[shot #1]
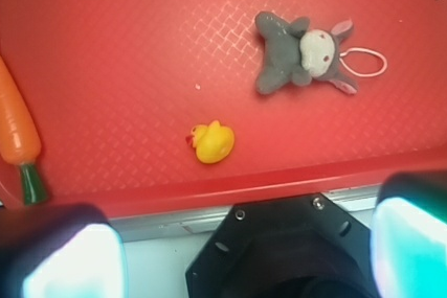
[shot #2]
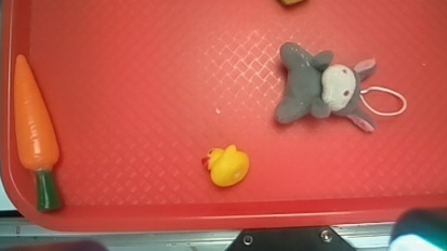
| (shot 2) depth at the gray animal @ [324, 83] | 25.7 centimeters |
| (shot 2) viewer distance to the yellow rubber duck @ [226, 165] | 26.3 centimeters |
